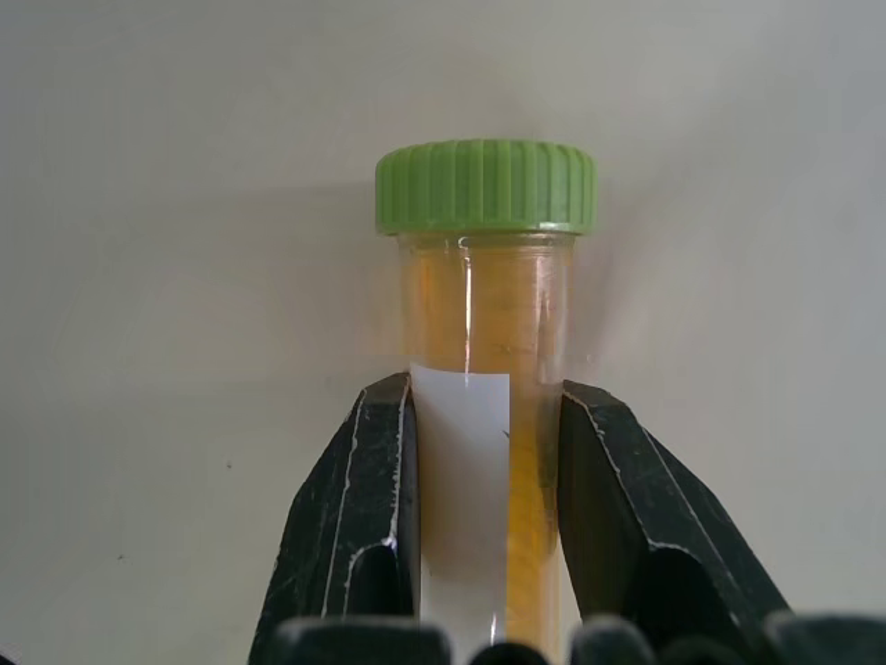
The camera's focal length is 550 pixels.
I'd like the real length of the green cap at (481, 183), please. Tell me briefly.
Best guess, 33 mm.
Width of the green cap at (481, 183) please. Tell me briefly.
Something like 12 mm.
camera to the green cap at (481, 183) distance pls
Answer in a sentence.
Its depth is about 74 mm.
